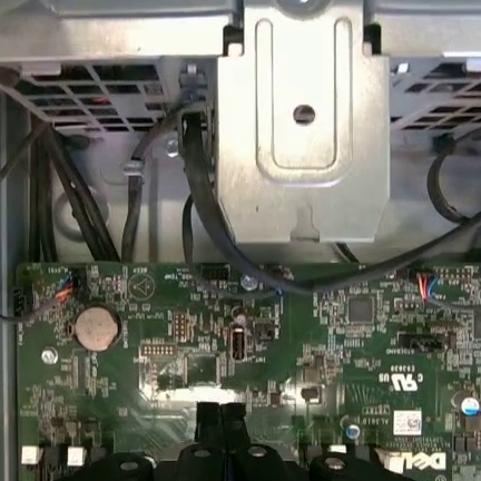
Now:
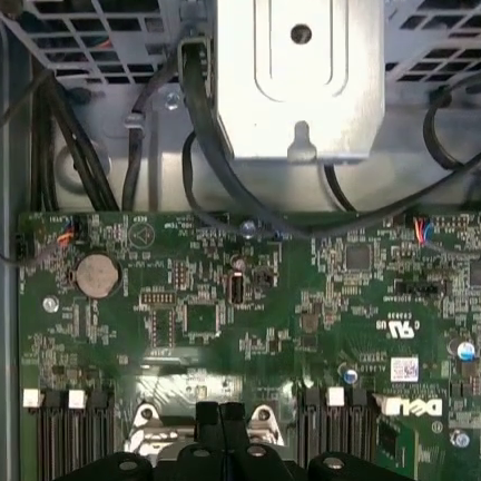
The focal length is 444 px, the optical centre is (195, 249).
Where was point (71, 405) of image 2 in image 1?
[70, 463]
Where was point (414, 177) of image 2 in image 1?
[418, 226]
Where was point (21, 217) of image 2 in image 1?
[19, 268]
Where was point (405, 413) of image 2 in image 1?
[408, 467]
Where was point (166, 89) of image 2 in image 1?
[166, 138]
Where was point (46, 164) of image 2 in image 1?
[44, 211]
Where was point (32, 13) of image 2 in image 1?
[29, 81]
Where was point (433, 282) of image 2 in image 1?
[437, 334]
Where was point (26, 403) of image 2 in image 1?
[24, 459]
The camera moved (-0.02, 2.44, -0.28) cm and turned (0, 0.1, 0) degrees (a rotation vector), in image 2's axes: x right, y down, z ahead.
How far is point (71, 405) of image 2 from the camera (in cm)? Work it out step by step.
Same point in image 1: (70, 463)
Lens distortion: small
With the camera's turn undone = (70, 463) rotated by (0, -0.1, 0) degrees = (69, 463)
Disparity in y = 463 - 405 = 58 px
Pixels from centre = 463 - 249 = 214 px
Depth = (focal length * move down - pixels from centre * move ahead) / disparity = (444 * 2.44 - 214 * (-0.28)) / 58 = (1083.36 - (-59.92)) / 58 = 1143.28 / 58 = 19.7 cm
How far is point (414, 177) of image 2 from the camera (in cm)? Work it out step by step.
Same point in image 1: (418, 226)
Lens distortion: small
With the camera's turn undone = (418, 226) rotated by (0, -0.1, 0) degrees = (417, 226)
Disparity in y = 226 - 177 = 49 px
Pixels from centre = 226 - 249 = -23 px
Depth = (focal length * move down - pixels from centre * move ahead) / disparity = (444 * 2.44 - (-23) * (-0.28)) / 49 = (1083.36 - 6.44) / 49 = 1076.92 / 49 = 22.0 cm
